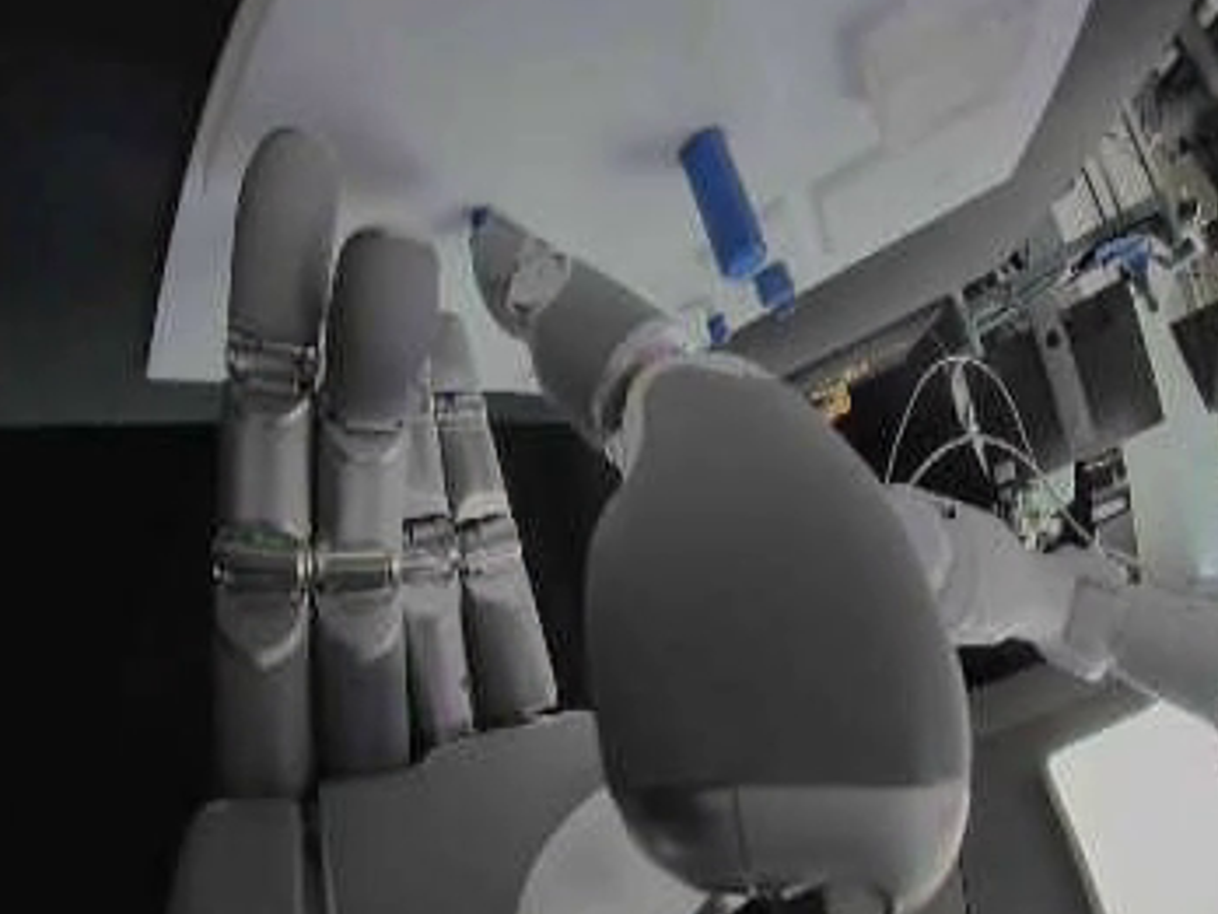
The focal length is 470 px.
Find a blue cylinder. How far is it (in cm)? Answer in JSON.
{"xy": [726, 211], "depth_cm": 12.9}
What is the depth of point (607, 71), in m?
0.11
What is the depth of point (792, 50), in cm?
12.0
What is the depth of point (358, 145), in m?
0.11
